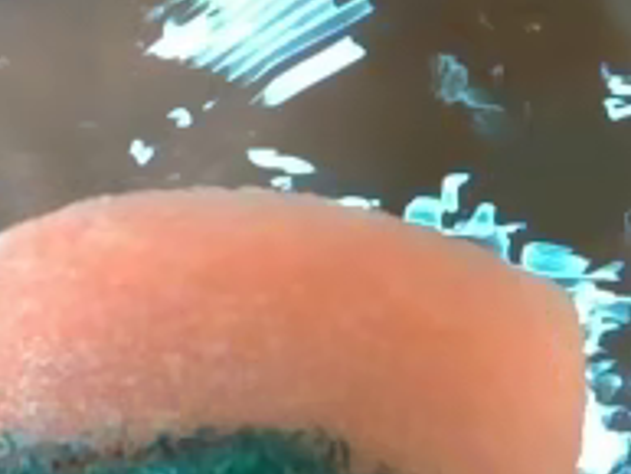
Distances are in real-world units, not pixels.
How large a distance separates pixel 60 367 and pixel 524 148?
5.41 inches

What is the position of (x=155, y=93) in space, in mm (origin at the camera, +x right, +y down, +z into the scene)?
(-31, -28, 203)

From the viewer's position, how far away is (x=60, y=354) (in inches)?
3.01

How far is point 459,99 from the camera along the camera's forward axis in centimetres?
19.6

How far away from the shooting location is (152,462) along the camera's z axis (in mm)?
70

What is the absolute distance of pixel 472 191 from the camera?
203mm

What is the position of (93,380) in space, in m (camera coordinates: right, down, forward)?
(-0.016, 0.010, 0.075)

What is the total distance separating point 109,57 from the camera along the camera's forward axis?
0.20 metres

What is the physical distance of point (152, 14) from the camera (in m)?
0.20

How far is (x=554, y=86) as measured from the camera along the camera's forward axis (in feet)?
0.64

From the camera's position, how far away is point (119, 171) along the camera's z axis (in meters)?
0.21

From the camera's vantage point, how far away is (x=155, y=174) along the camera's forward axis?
0.687 ft

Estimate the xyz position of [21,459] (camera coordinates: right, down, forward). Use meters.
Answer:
(-0.020, 0.015, 0.071)
